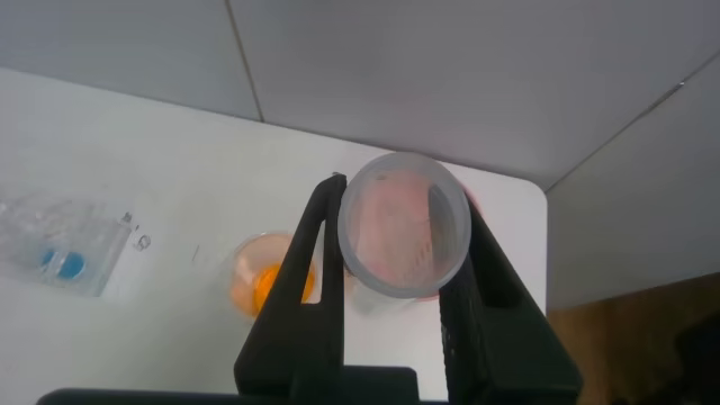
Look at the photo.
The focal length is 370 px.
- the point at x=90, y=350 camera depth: 0.370 meters
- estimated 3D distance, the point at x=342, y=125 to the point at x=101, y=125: 0.318 meters
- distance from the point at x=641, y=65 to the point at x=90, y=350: 0.578 meters
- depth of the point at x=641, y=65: 0.299 meters
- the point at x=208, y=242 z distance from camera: 0.423 meters
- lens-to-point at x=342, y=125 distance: 0.462 meters
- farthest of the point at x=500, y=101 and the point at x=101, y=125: The point at x=101, y=125
